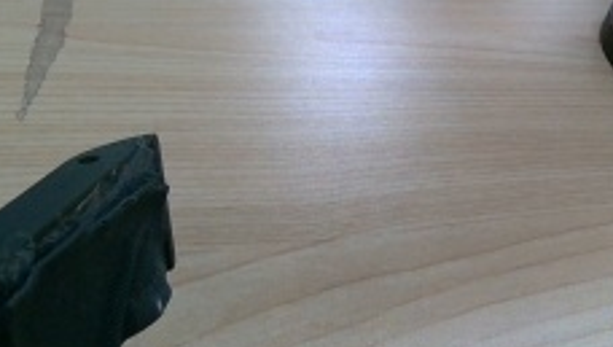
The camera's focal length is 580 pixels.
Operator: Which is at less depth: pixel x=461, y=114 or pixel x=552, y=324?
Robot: pixel x=552, y=324
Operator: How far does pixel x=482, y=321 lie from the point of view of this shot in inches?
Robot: approx. 5.4 inches
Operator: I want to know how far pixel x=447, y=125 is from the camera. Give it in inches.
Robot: approx. 7.4 inches
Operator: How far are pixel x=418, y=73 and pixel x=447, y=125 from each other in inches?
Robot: approx. 1.1 inches
